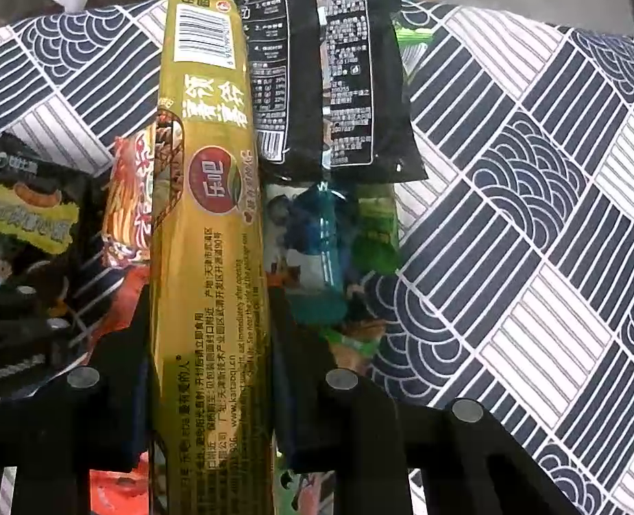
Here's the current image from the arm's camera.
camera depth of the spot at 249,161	116 mm
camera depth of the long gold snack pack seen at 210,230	101 mm
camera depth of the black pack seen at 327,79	152 mm
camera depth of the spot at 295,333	100 mm
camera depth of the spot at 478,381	210 mm
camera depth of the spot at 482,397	208 mm
